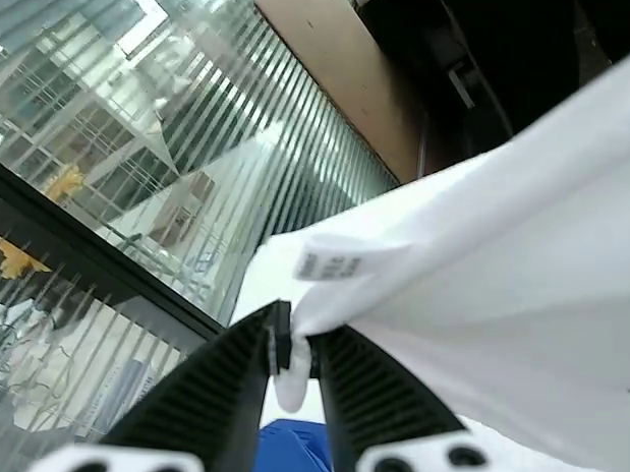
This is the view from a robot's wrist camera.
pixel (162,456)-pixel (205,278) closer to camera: pixel (162,456)
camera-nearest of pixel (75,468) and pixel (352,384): pixel (75,468)
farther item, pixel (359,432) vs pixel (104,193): pixel (104,193)
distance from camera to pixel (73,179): 0.793m
